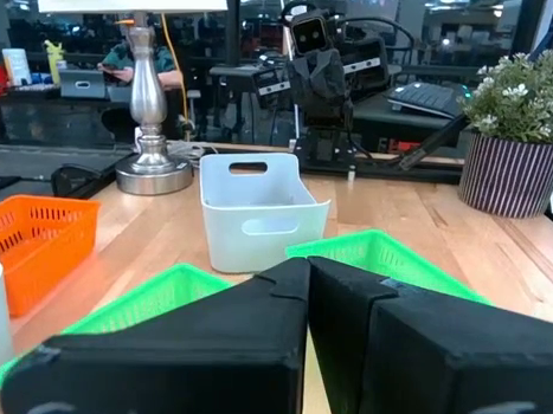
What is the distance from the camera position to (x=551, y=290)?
1.367 ft

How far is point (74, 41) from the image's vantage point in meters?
2.723

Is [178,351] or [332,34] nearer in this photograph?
[178,351]

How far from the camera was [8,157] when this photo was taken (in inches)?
120.43

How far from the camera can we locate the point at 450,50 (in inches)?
104.14

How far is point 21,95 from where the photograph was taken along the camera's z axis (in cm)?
201.7

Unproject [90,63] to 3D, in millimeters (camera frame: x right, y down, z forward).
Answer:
(-1033, -799, 2108)

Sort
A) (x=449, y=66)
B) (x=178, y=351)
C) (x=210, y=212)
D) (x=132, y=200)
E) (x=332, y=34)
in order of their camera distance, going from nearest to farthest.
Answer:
1. (x=178, y=351)
2. (x=210, y=212)
3. (x=332, y=34)
4. (x=132, y=200)
5. (x=449, y=66)

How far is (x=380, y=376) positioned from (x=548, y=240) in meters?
0.594

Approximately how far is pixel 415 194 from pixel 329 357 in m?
0.642

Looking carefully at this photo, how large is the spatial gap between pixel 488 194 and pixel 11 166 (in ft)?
10.784

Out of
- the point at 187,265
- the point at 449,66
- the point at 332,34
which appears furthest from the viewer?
the point at 449,66

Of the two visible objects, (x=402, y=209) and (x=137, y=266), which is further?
(x=402, y=209)

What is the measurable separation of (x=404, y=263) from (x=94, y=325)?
272 mm

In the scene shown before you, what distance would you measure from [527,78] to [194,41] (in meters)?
2.519

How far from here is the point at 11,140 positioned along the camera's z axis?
3306 mm

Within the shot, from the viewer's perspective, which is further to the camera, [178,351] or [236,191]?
[236,191]

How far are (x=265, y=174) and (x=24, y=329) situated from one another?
338 millimetres

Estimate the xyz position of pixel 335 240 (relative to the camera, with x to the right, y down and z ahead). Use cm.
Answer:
(5.9, 3.4, 38.4)

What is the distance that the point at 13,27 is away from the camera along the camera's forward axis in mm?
2712

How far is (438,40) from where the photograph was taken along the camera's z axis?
103.66 inches

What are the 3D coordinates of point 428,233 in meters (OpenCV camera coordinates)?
(0.210, 0.037, 0.533)

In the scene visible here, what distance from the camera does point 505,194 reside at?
23.14 inches
